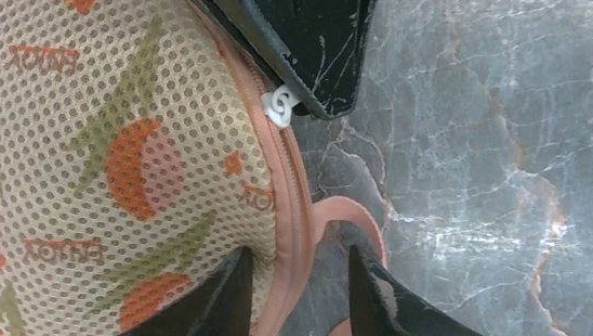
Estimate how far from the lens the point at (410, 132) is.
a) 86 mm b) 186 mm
b
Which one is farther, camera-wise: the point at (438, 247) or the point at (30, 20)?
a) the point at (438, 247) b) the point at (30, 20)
a
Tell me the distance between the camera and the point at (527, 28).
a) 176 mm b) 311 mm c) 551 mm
a
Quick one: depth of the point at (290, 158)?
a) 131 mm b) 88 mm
a
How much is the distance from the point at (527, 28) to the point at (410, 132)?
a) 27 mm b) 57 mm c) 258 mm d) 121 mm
b
